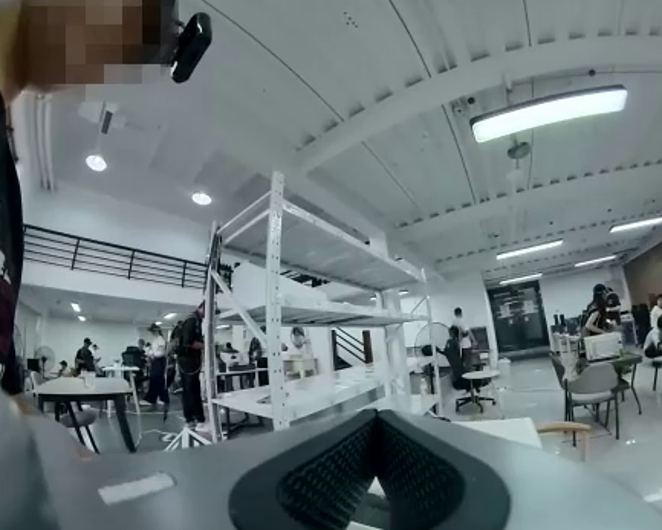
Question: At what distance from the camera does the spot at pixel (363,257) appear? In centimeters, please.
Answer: 161.9 centimeters.

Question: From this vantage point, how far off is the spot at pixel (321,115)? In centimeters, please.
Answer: 171.7 centimeters.

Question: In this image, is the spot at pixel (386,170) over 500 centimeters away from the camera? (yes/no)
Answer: No.

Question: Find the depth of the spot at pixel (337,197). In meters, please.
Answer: 2.380 meters.

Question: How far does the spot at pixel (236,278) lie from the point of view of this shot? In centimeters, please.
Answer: 698.9 centimeters.

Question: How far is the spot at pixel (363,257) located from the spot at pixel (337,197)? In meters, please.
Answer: 1.006 meters.

